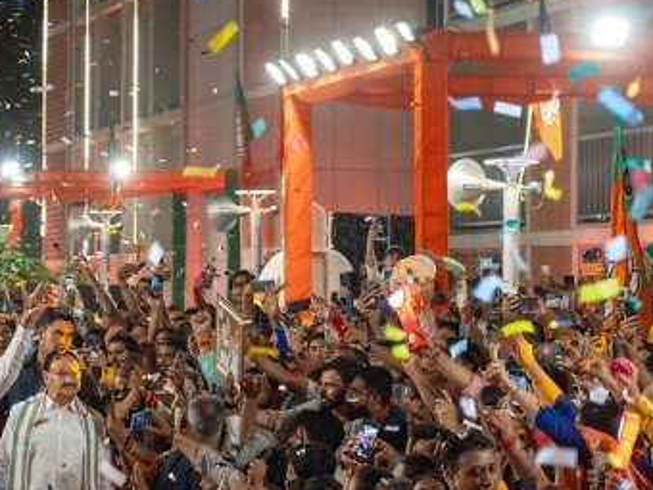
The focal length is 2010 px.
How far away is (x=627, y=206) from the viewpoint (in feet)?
58.5

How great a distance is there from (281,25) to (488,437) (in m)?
31.0

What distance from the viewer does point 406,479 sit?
28.4 ft

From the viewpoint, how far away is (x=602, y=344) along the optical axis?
12868 mm

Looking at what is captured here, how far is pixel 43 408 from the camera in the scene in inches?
447

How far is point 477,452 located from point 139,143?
40.8 m

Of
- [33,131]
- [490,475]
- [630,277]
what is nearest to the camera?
[490,475]

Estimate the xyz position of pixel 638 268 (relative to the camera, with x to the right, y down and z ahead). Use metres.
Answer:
(2.60, 0.19, 16.81)

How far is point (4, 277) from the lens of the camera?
40.1 meters

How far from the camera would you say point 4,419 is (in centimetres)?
1298

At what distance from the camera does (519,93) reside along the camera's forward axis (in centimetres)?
2045

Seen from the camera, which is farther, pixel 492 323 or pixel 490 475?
pixel 492 323

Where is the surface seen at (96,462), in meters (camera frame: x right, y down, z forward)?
(-1.31, 1.24, 11.42)

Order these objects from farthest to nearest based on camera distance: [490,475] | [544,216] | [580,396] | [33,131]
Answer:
[33,131] → [544,216] → [580,396] → [490,475]

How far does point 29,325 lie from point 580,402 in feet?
15.1

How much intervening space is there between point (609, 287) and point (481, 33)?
246 cm

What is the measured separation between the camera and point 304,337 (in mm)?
15550

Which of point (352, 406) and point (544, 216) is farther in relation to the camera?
point (544, 216)

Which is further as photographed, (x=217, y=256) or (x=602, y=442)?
(x=217, y=256)

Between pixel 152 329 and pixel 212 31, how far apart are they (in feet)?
87.9

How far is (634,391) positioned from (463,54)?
30.4 ft

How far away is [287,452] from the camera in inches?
410

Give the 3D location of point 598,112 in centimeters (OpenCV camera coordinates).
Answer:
(449, -219, 3347)
